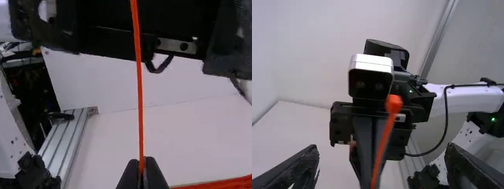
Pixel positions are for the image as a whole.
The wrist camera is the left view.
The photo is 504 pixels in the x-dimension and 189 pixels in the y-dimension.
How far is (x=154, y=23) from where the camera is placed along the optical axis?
0.484 ft

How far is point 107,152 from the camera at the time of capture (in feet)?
2.406

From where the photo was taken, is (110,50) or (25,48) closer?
(110,50)

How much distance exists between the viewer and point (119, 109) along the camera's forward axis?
3.125 ft

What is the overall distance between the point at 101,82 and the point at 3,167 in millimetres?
522

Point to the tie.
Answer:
[138,75]

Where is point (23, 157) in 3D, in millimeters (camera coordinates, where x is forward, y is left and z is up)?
(451, 201, -125)

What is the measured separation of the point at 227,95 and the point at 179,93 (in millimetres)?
210

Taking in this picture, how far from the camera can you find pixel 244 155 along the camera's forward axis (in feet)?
2.029

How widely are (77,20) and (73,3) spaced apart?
0.011m

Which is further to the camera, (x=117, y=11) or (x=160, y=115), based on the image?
(x=160, y=115)

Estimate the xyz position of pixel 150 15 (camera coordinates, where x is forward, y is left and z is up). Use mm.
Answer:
(146, -16, 53)

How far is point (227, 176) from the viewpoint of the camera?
0.568 meters

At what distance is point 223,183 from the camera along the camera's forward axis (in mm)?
539

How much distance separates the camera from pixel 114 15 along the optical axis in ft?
0.497

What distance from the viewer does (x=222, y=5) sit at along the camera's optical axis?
123 mm

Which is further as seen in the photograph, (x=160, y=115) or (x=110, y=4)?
(x=160, y=115)

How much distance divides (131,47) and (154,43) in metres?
0.016
